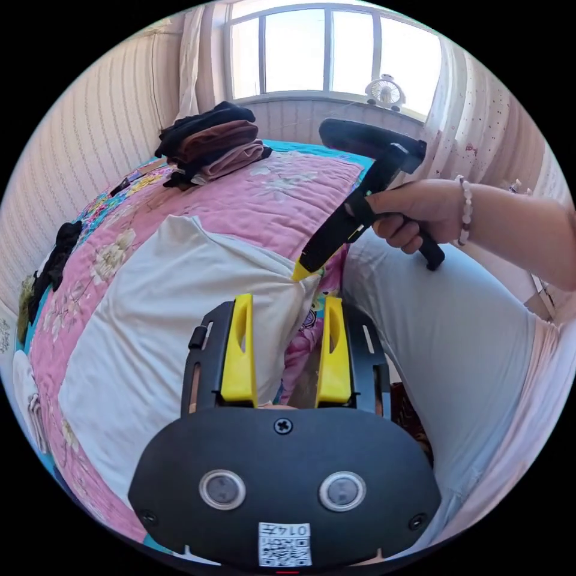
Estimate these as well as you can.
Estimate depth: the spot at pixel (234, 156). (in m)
0.456 m
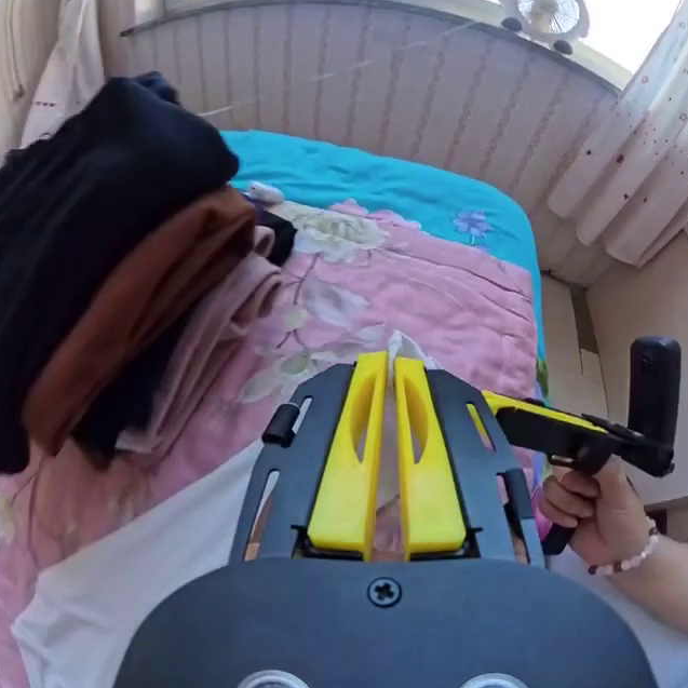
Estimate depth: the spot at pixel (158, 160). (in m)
0.200 m
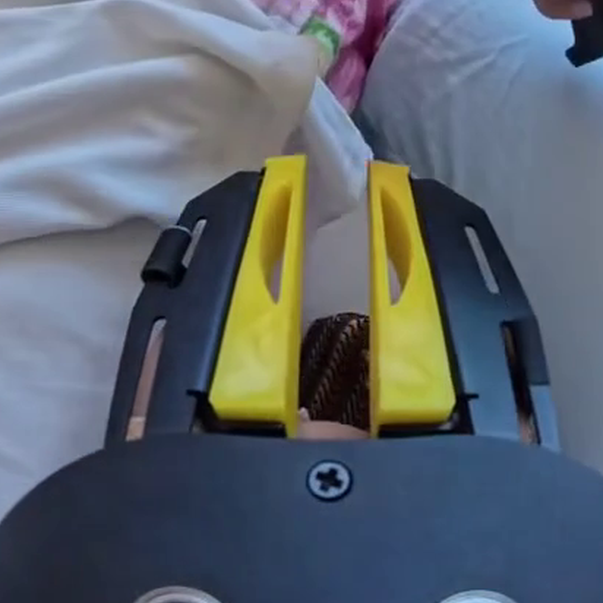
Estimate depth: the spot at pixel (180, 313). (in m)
0.082 m
